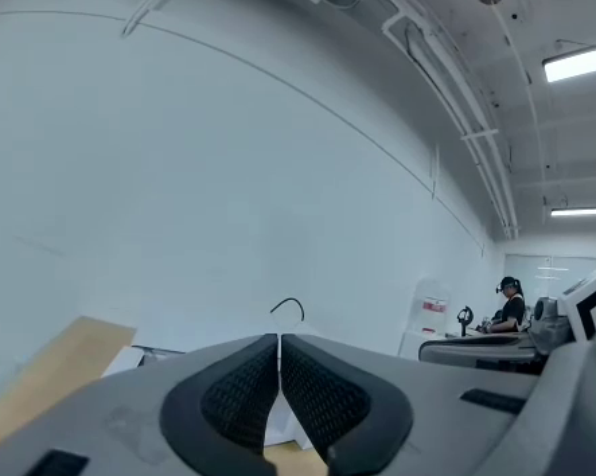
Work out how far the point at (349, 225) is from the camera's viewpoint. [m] 1.140 meters
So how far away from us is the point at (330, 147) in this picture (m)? 1.071 meters
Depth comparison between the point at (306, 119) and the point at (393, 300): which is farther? the point at (393, 300)
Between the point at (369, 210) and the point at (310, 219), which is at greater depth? the point at (369, 210)
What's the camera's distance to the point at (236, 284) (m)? 0.791 meters
